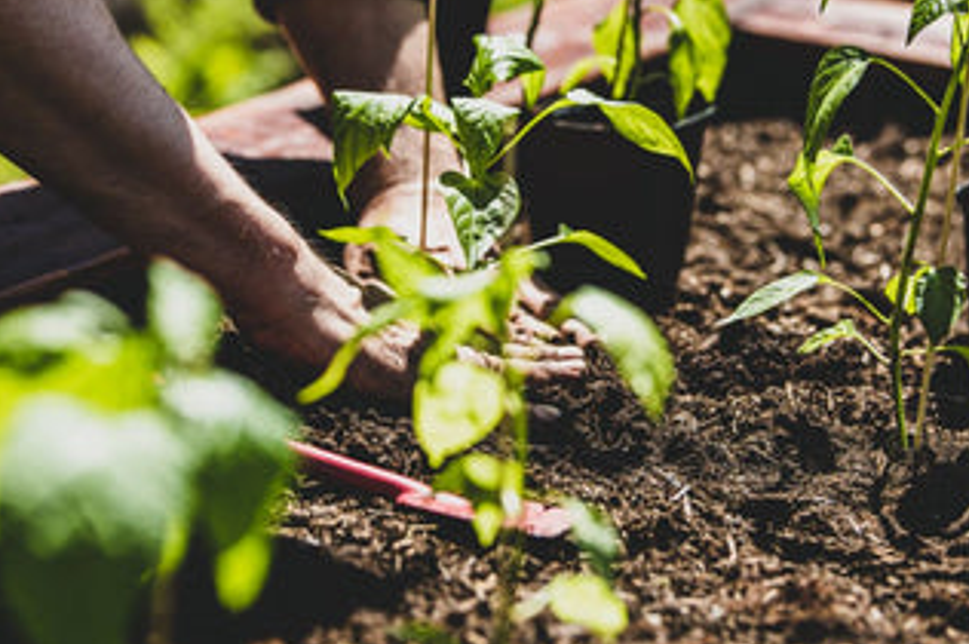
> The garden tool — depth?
115.1 cm
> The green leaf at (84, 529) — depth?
79.5 cm
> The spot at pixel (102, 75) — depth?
116.6 cm
